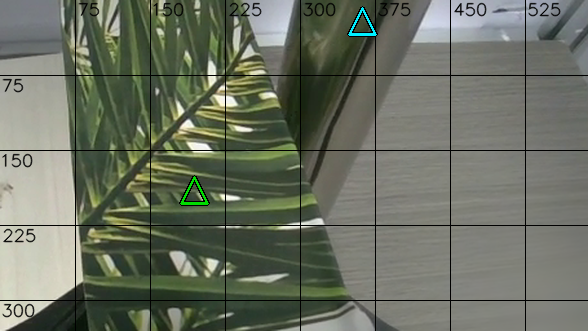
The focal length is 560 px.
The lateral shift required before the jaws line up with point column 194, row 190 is 0.001 m left.
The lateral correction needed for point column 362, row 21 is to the right.
